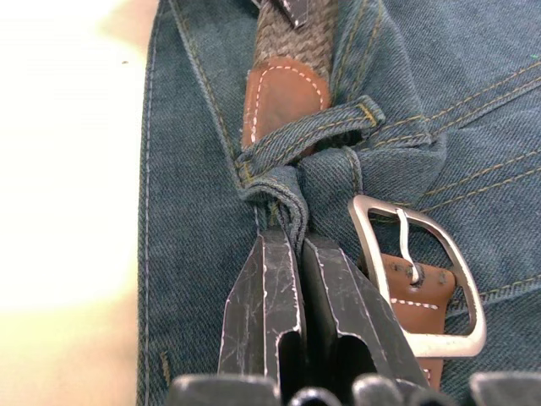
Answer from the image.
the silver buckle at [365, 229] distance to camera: 94 mm.
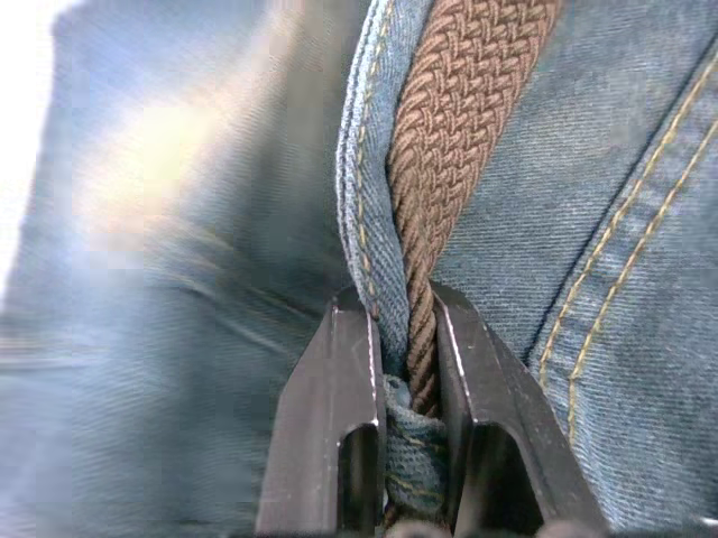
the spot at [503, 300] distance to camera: 96 mm.
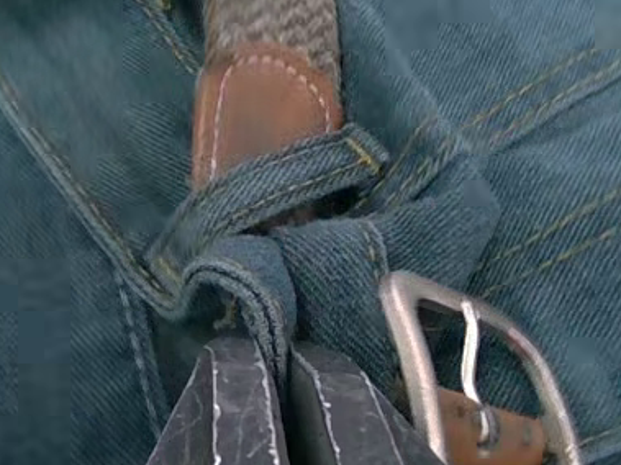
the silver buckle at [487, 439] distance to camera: 94 mm.
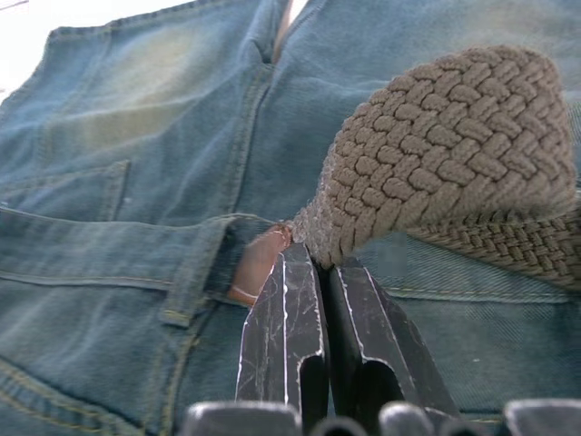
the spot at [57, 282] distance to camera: 183 mm.
